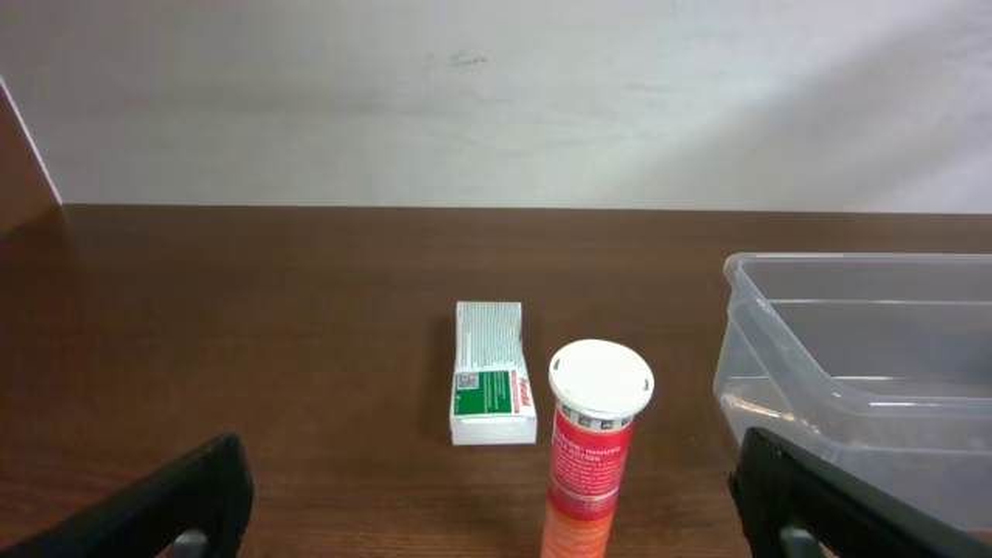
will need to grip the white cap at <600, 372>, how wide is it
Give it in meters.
0.033 m.

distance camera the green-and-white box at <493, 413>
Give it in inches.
11.6 in.

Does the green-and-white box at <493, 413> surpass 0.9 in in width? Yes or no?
Yes.

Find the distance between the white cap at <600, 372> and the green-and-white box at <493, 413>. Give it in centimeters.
14.4 cm.

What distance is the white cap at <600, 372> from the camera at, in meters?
0.164 m.

